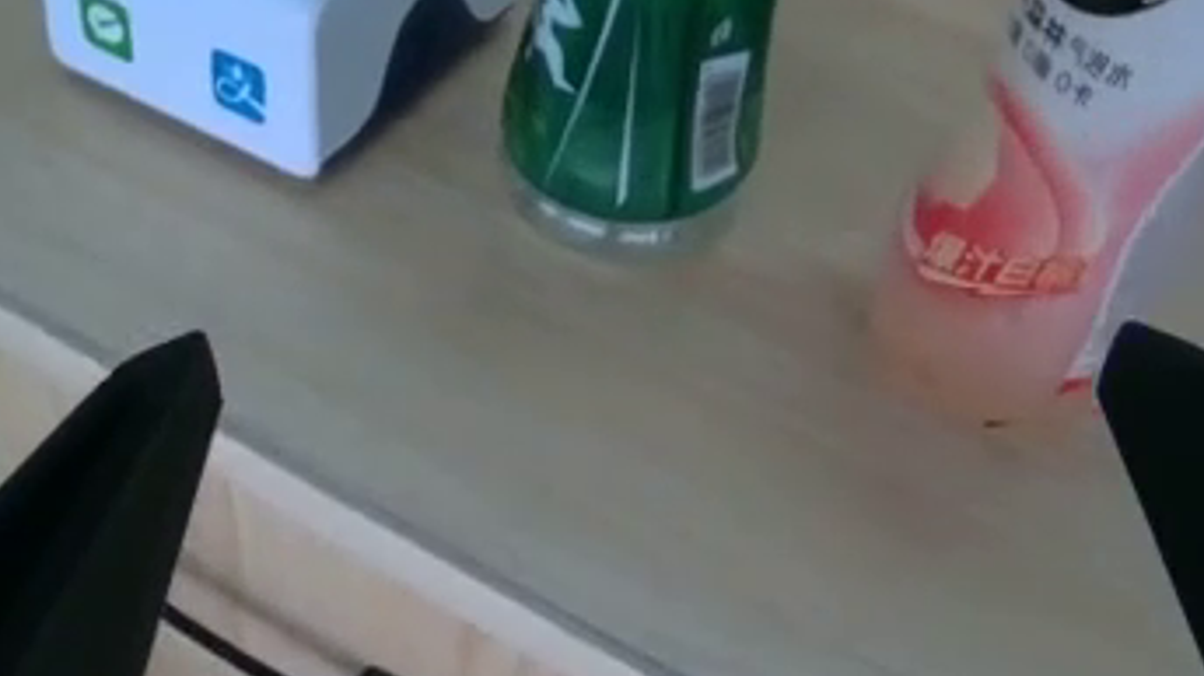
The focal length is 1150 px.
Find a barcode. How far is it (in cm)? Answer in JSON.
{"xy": [715, 117], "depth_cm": 27.9}
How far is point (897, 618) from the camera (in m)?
0.266
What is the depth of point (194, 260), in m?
0.305
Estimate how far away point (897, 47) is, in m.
0.387
